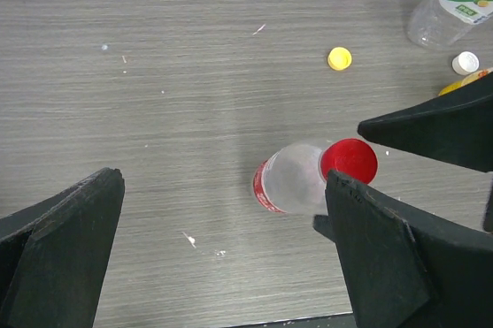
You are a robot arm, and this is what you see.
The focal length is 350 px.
**Should a hand pushing the red cap at [351, 157] toward the gripper rest on its left side, camera's view?**
no

**If a photographer sorted just the yellow cap at [340, 58] and the red cap at [351, 157] into near and far layers, would the yellow cap at [340, 58] go in the foreground or the background?**
the background

**To approach the yellow cap at [340, 58] from its side facing toward the gripper, should you come in from the right or left, in the camera's view?**
left

**For a person standing where the camera is and facing the same way, which hand, right or left, is farther from the yellow cap at [340, 58]?**
left

